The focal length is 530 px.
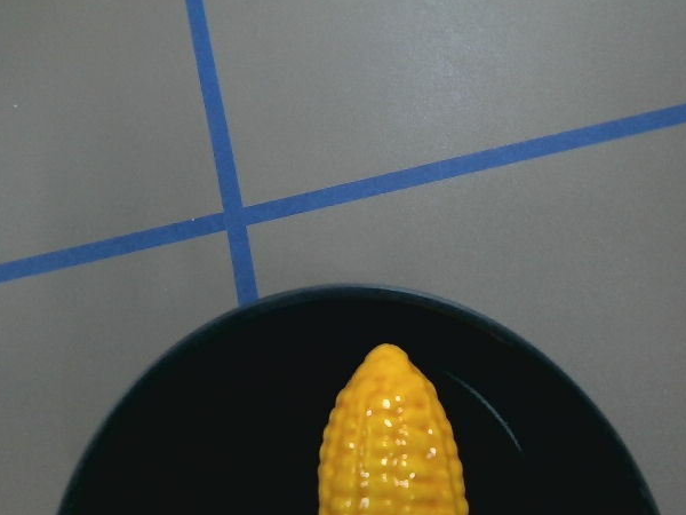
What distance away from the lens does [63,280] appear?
26.7cm

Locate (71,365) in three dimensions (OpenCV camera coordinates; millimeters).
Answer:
(-131, 52, 254)

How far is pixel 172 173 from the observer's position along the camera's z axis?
0.278m

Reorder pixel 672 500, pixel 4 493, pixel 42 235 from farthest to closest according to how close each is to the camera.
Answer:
pixel 42 235 > pixel 4 493 > pixel 672 500

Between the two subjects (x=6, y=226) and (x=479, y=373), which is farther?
(x=6, y=226)

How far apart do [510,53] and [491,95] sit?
2.8 cm

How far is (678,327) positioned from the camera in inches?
9.31

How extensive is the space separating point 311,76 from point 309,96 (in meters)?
0.013

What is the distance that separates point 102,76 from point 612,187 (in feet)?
0.913

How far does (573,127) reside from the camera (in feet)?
0.874

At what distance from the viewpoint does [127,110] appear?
0.290 m

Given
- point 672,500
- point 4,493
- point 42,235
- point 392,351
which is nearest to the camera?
point 392,351

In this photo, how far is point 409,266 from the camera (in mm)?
254

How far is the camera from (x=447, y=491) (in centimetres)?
14.5

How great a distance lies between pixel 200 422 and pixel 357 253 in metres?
0.104

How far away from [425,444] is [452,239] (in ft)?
0.411

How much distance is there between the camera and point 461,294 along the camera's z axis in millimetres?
248

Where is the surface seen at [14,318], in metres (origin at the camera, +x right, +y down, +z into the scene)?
(-0.165, 0.031, 0.263)

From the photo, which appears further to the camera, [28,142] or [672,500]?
[28,142]

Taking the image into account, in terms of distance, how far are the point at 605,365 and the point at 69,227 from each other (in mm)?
270

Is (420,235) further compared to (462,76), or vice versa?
(462,76)

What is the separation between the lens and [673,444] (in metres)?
0.224

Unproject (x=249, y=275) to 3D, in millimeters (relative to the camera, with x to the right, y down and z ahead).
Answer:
(-46, 9, 259)
